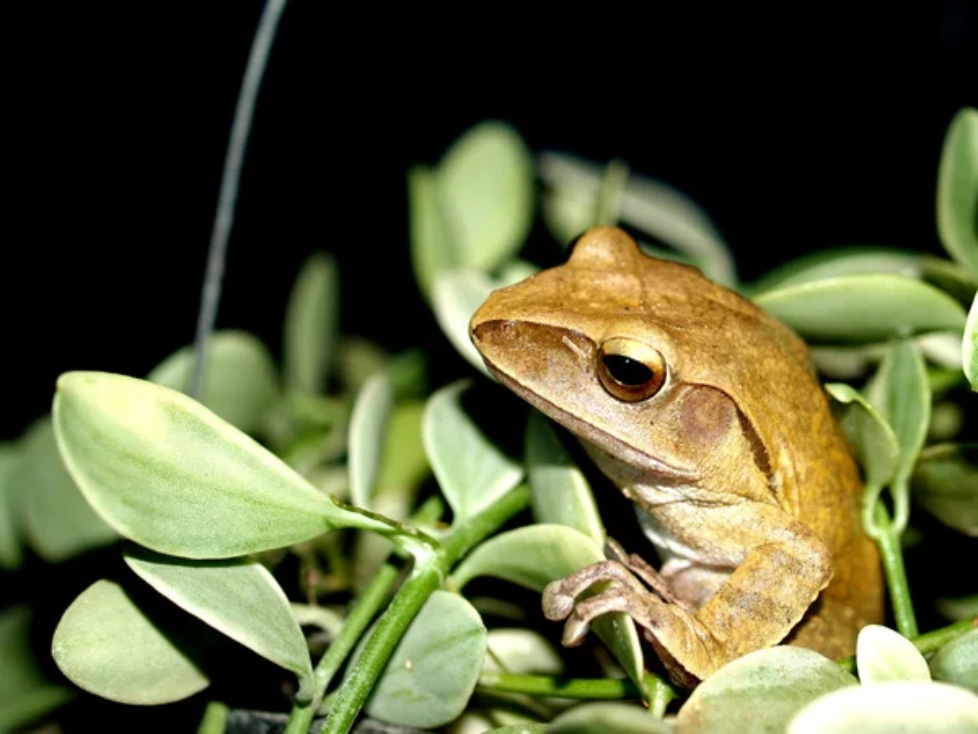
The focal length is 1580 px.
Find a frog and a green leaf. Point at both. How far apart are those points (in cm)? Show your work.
Frog: at (691, 455), depth ~ 14.6 cm
Green leaf: at (181, 473), depth ~ 12.0 cm
Gap across the image ~ 4.2 cm
Depth gap = 14.6 - 12.0 = 2.6 cm
Straight-line distance = sqrt(gap across the image**2 + depth gap**2) = sqrt(4.2**2 + 2.6**2) = 4.9 cm
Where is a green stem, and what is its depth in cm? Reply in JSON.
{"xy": [558, 685], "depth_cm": 12.9}
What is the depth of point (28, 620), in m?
0.16
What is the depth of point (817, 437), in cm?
14.7
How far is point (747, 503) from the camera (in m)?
0.15
